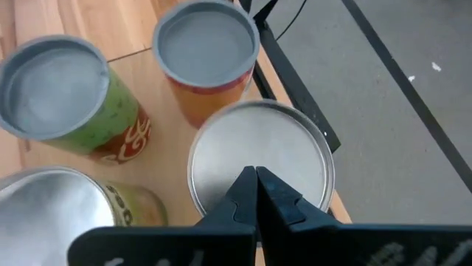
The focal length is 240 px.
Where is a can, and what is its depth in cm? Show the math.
Location: (205, 40)
Opposite edges: (166, 76), (258, 33)
Size in the image = √((258 - 166)² + (76 - 33)²) = 102 px
Real size ≈ 6.3 cm
Depth = focal length · real size / size in the image = 240 · 6.3 / 102 = 14.8 cm
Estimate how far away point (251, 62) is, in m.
0.146
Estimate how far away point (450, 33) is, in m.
1.431
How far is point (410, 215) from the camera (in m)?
1.101
